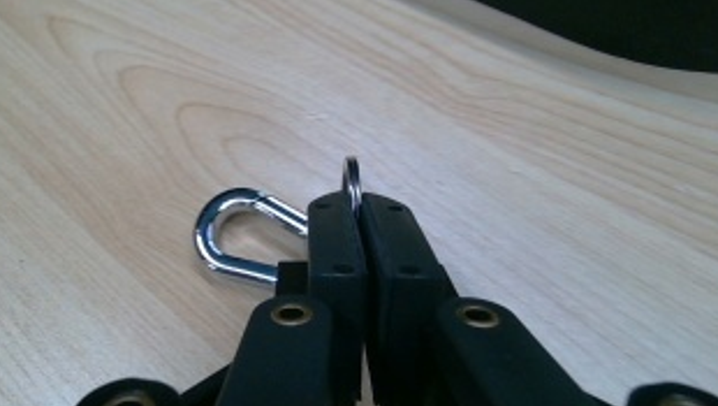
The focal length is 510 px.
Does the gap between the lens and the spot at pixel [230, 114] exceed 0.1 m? Yes
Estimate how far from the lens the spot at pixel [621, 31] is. 0.152 m
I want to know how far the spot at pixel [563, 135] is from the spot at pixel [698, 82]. 0.044 m
